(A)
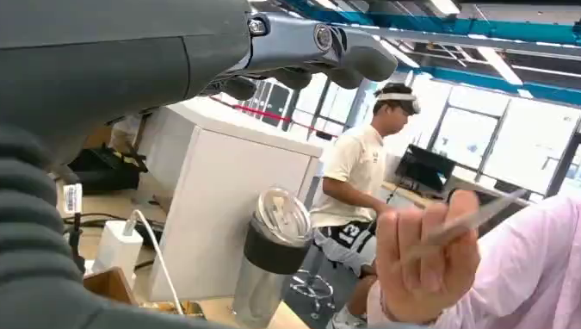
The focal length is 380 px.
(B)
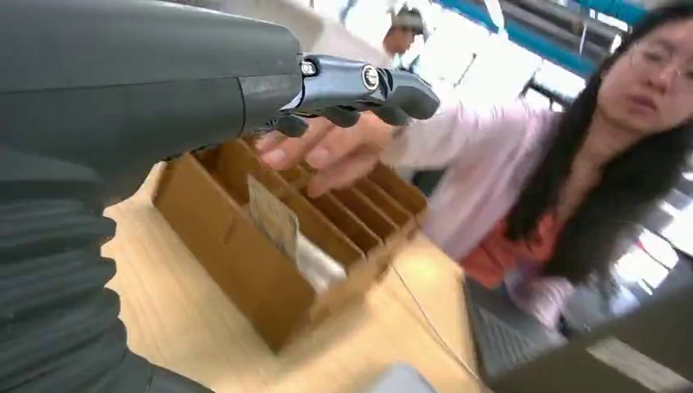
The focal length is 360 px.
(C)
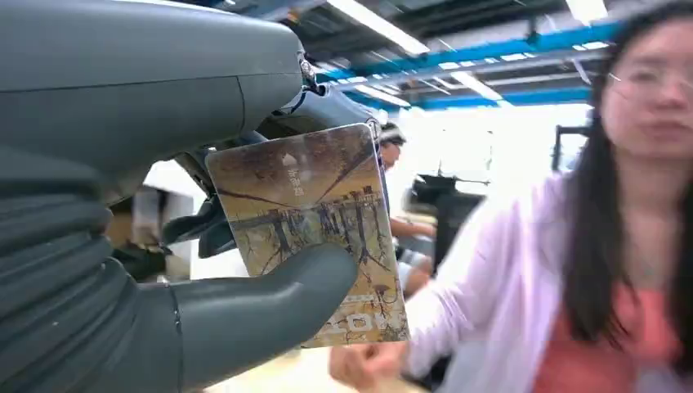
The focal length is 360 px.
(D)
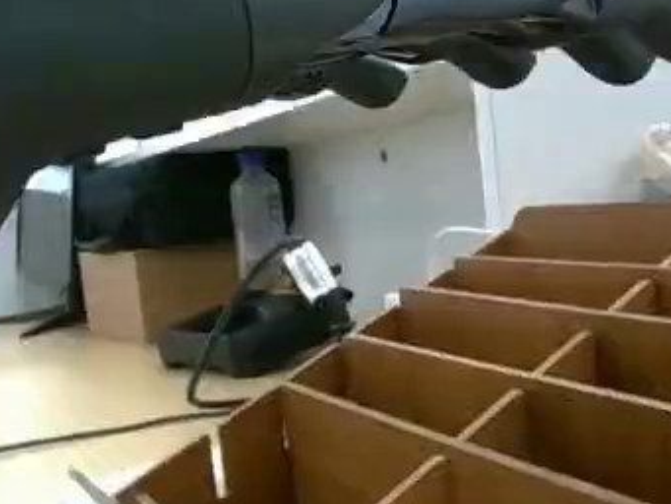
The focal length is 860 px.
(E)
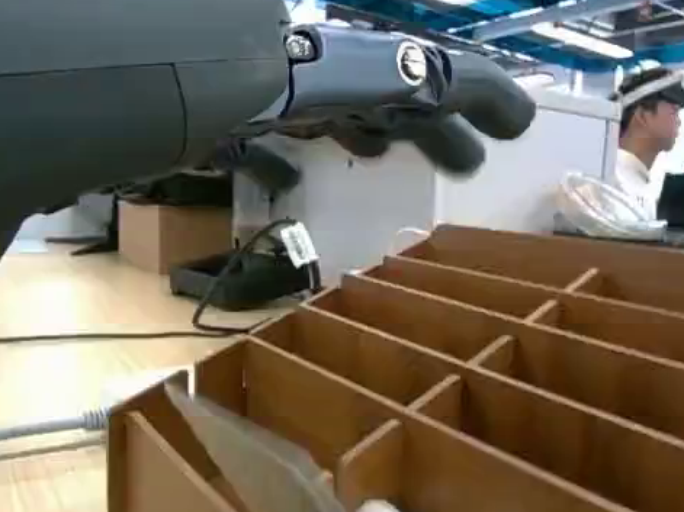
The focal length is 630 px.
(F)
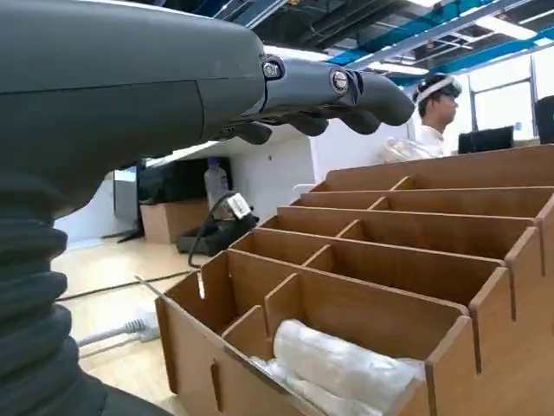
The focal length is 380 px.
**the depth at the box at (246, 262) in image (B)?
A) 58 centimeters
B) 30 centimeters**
B

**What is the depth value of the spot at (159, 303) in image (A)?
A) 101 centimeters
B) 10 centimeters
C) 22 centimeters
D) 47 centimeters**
D

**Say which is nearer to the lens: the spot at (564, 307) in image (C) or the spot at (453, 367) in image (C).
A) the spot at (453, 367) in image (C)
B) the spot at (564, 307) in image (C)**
B

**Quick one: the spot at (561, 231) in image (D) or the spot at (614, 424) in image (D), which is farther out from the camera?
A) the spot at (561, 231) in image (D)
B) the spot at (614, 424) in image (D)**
A

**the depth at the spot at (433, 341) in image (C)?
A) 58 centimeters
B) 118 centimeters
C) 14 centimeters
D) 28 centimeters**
A

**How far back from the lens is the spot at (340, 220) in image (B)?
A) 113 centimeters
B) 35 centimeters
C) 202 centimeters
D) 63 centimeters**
B

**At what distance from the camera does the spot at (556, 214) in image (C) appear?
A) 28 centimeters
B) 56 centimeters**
B

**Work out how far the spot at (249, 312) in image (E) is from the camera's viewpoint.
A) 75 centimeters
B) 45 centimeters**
A

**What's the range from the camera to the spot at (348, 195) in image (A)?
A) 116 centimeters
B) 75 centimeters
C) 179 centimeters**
C

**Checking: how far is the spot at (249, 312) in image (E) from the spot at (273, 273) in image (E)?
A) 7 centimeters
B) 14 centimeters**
A

